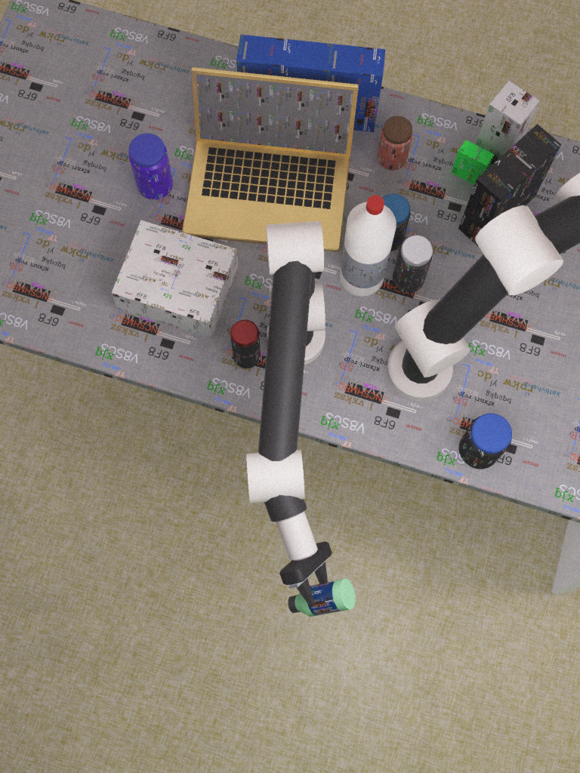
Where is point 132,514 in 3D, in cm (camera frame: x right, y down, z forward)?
(-41.2, 33.5, 268.7)

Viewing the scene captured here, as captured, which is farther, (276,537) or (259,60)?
(276,537)

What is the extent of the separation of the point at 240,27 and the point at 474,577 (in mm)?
1776

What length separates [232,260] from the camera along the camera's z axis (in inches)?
77.57

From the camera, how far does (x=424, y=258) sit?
1911 millimetres

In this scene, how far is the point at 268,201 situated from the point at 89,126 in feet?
1.367

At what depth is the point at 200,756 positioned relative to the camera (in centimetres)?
251.2

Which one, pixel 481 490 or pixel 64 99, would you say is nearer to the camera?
pixel 481 490

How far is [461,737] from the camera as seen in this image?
8.298 ft

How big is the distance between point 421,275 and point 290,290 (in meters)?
0.339

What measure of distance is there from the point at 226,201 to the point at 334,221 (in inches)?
8.84

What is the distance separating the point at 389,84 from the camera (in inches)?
121.18

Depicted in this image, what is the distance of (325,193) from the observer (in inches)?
82.35

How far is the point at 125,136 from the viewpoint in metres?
2.142

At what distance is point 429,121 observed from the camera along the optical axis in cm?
215.8

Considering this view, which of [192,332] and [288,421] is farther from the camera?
[192,332]

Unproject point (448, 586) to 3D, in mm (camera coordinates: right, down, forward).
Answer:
(406, 513, 2639)
